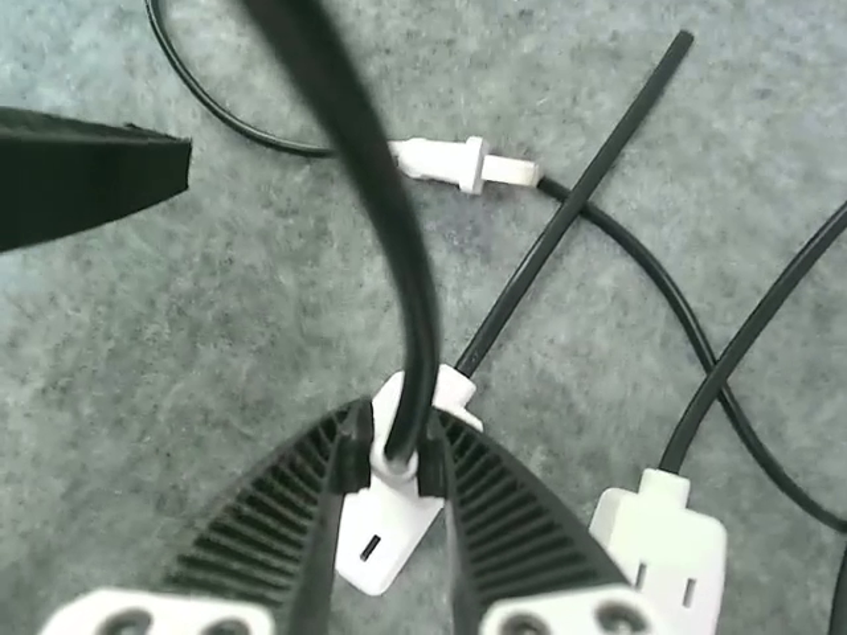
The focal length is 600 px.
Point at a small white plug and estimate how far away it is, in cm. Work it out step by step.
Location: (466, 164)
Edges: (464, 142), (465, 192)
Apparent size = √((465 - 464)² + (192 - 142)²) = 50 px
Physical size ≈ 1.3 cm
Distance from the camera = focal length · physical size / apparent size = 600 · 1.3 / 50 = 15.6 cm
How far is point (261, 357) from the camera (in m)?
0.169
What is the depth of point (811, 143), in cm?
17.1
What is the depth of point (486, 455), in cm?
10.9
